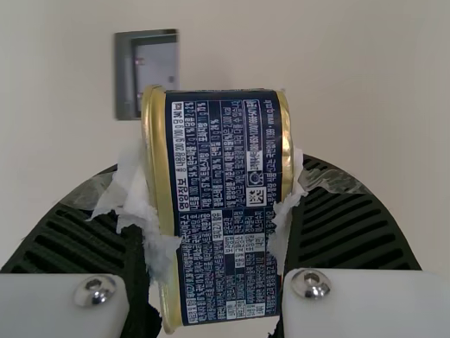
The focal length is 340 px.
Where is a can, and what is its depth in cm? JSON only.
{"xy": [218, 146], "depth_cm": 10.6}
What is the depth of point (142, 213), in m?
0.10
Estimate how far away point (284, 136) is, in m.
0.11
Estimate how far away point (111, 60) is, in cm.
25.0
